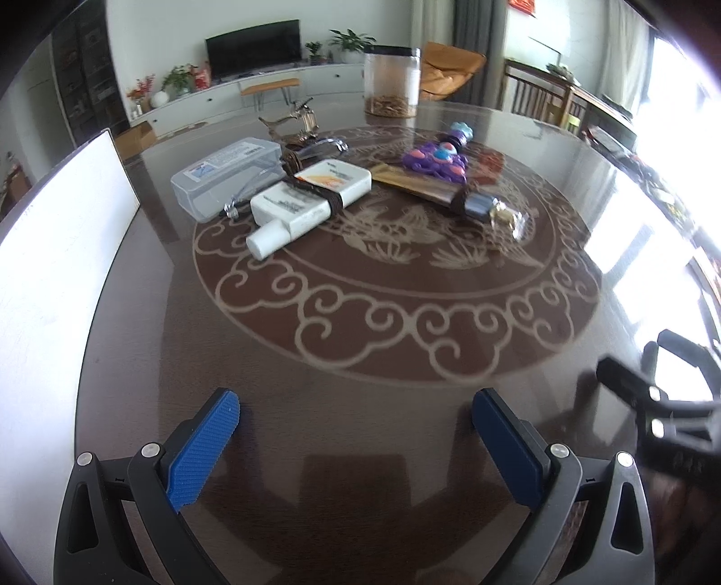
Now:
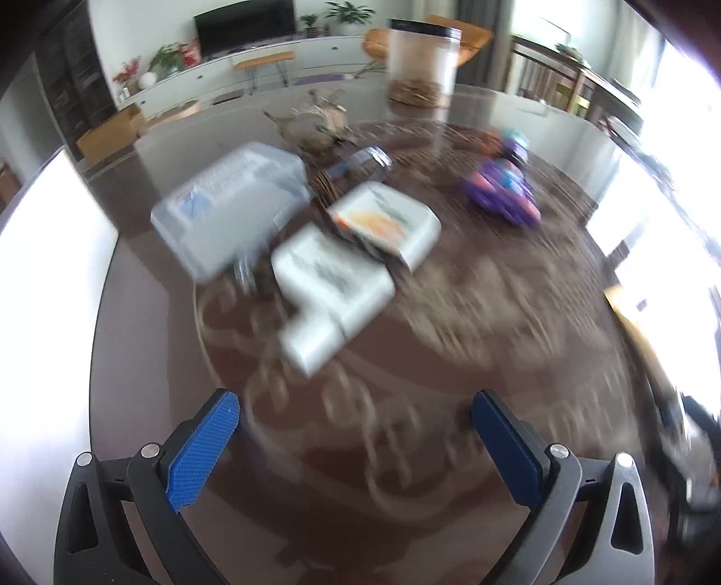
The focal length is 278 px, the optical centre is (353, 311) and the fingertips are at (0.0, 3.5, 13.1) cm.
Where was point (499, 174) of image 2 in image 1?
[433, 149]
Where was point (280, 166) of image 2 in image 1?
[265, 149]
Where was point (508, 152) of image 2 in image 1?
[449, 137]
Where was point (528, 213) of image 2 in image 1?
[454, 172]
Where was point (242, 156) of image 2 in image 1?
[239, 144]
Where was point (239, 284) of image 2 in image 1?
[227, 218]
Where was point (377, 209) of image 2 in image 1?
[328, 172]
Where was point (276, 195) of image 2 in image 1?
[260, 167]
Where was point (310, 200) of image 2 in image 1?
[283, 169]
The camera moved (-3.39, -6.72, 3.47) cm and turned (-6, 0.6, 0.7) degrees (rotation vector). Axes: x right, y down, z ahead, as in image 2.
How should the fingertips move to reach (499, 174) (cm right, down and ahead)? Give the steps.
Same point in image 1: (433, 149)
Lens distortion: too large to triangulate
Depth by eye ~ 15.5 cm
Right of the camera ~ 10.1 cm
Down from the camera ~ -9.5 cm
Offset = (right, down, depth) - fingertips = (10.1, -9.5, 15.5) - (0.0, 3.5, 13.1) = (10.1, -13.0, 2.4) cm
Between the fingers? no
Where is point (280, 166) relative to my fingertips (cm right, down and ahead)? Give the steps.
Same point in image 1: (265, 149)
Lens distortion: too large to triangulate
Depth by eye ~ 13.6 cm
Right of the camera ~ -4.0 cm
Down from the camera ~ -8.1 cm
Offset = (right, down, depth) - fingertips = (-4.0, -8.1, 13.6) - (0.0, 3.5, 13.1) = (-4.0, -11.6, 0.5) cm
Between the fingers? no
